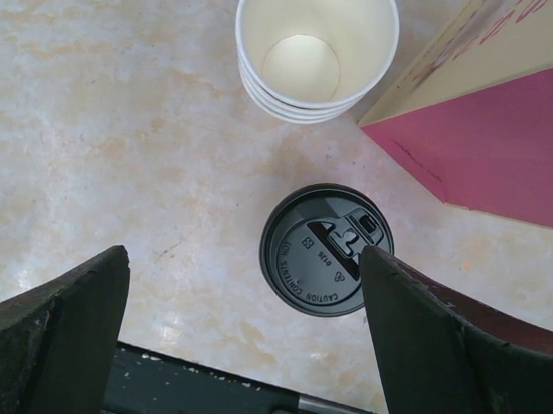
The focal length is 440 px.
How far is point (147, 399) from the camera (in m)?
0.412
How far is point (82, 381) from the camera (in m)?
0.106
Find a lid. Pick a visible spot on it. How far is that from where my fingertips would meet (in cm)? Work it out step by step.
Where the fingertips would meet: at (244, 252), depth: about 14.9 cm
Lid: at (325, 222), depth: about 28.2 cm
Forward = object depth - fingertip depth = 28.2 - 14.9 = 13.3 cm
Right of the fingertips: about 4.9 cm
Down from the fingertips: about -0.1 cm
Straight-line distance = sqrt(forward^2 + right^2 + down^2) = sqrt(13.3^2 + 4.9^2 + (-0.1)^2) = 14.2 cm
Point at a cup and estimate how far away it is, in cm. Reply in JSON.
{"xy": [316, 19], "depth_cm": 31.2}
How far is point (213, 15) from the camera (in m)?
0.395
